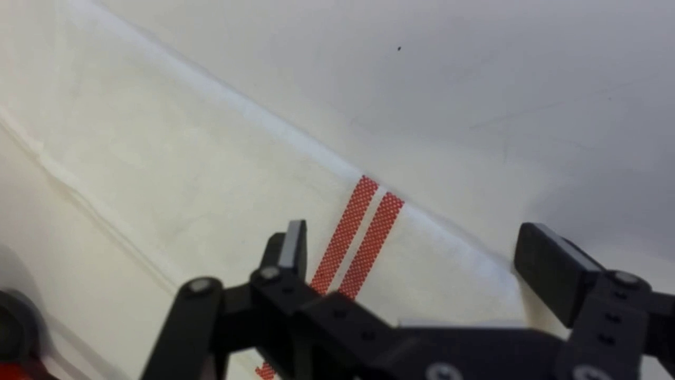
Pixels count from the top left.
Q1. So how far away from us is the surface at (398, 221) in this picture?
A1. about 17.9 centimetres

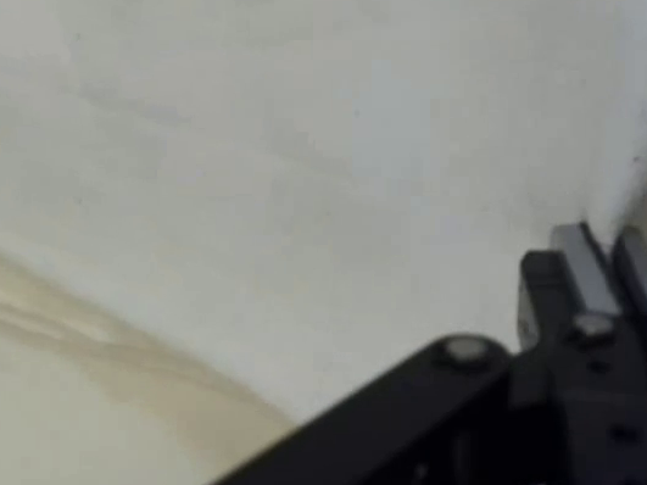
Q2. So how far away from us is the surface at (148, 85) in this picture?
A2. about 22.4 centimetres

